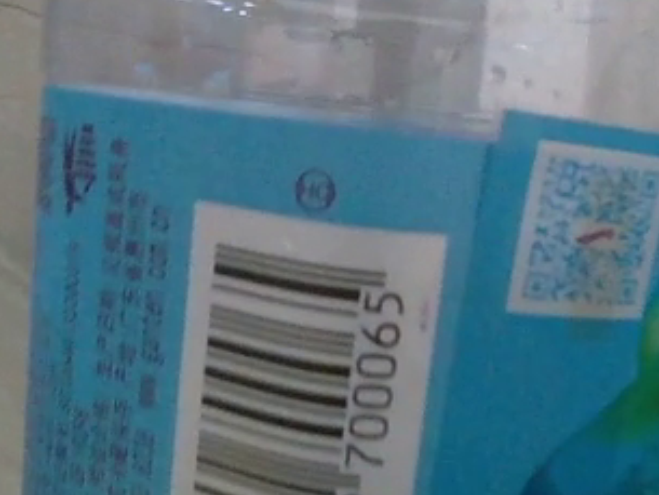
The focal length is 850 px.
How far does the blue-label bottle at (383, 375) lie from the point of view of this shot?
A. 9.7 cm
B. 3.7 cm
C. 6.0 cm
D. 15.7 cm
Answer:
C.
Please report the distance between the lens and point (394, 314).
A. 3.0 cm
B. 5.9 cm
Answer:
B.
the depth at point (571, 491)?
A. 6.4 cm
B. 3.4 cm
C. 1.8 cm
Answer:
A.
